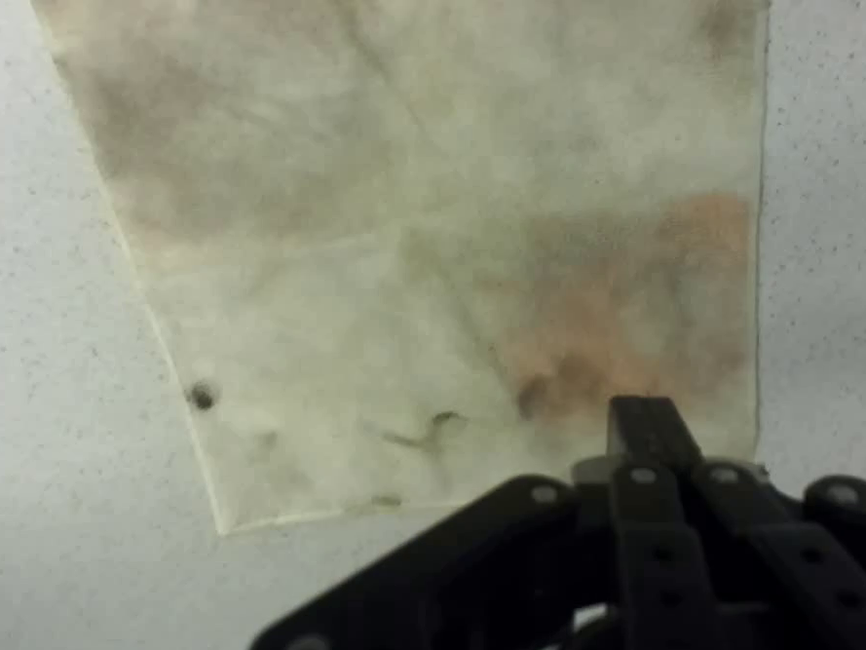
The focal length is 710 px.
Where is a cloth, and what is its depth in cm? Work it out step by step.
Position in the image: (432, 183)
Edges: (134, 266), (753, 266)
Size in the image = 753 - 134 = 619 px
Physical size ≈ 29.0 cm
Depth = focal length × physical size / size in the image = 710 × 29.0 / 619 = 33.3 cm
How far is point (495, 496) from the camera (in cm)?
12.1
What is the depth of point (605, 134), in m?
0.308
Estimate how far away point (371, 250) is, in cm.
32.5
